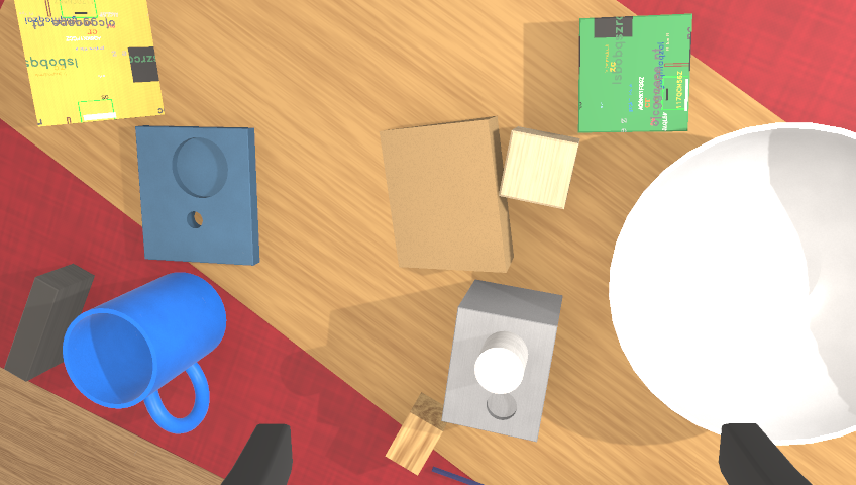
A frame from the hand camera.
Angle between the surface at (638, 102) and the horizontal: 0°
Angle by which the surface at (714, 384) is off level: 58°
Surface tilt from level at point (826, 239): 13°
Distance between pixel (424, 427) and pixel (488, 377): 0.100 m
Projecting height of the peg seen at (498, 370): 0.029 m
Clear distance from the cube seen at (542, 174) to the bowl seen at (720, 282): 0.037 m
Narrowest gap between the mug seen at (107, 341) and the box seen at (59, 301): 0.043 m
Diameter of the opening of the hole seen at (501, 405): 0.018 m
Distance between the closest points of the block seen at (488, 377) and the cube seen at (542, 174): 0.062 m
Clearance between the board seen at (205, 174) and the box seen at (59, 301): 0.052 m
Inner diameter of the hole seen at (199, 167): 0.042 m
